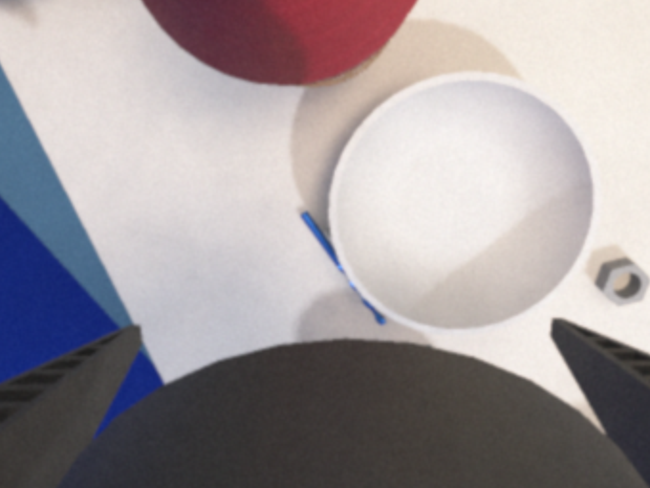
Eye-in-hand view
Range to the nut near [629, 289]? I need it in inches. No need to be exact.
Roughly 10 inches.

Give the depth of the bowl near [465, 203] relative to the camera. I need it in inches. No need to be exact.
9 inches.

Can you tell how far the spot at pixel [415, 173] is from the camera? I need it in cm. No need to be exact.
24 centimetres or so.

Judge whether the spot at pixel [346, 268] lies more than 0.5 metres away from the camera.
no

